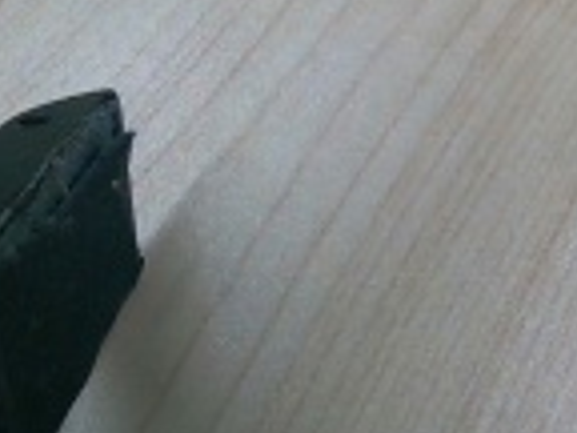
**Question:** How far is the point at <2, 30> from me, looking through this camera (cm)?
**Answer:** 12.4

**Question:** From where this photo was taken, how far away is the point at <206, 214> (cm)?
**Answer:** 11.2

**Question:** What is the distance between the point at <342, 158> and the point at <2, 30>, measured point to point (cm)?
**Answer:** 5.2

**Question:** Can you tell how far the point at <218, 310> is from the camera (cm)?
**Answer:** 10.8

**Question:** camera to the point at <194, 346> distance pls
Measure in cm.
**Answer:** 10.7

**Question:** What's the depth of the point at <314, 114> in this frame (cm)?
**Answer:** 11.5

